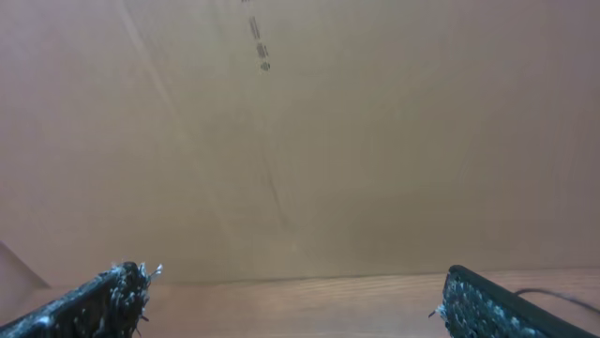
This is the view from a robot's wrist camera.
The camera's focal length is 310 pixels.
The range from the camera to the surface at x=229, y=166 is 589 mm.
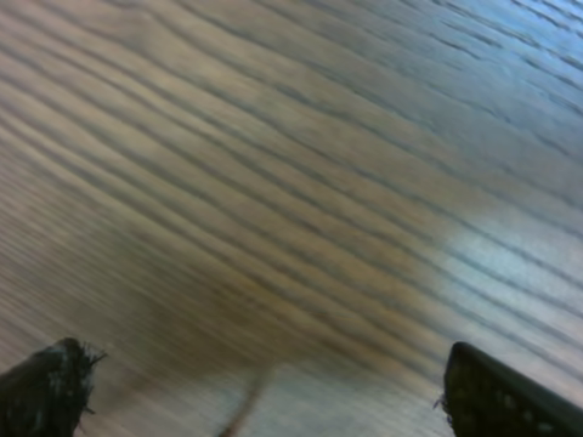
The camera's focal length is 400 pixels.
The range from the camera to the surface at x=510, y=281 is 133 mm.
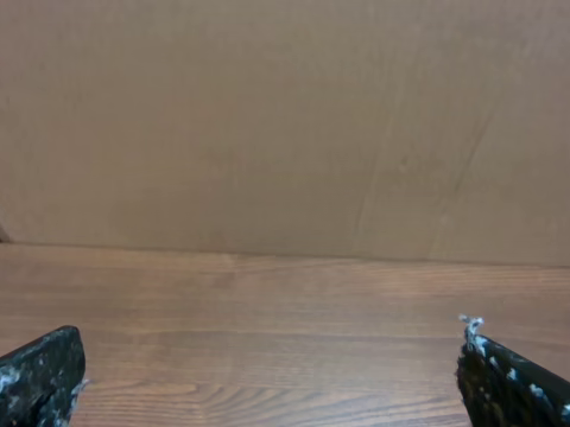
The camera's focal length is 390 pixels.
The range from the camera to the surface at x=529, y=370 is 75 mm.
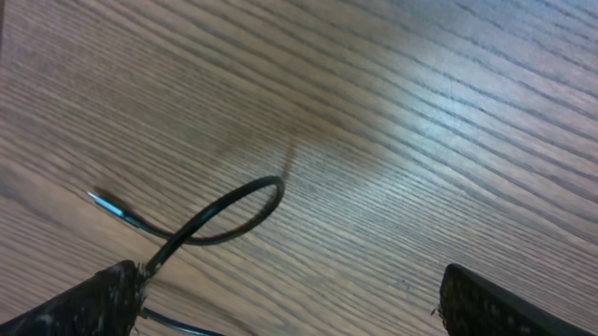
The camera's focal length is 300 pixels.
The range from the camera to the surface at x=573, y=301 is 204 mm.
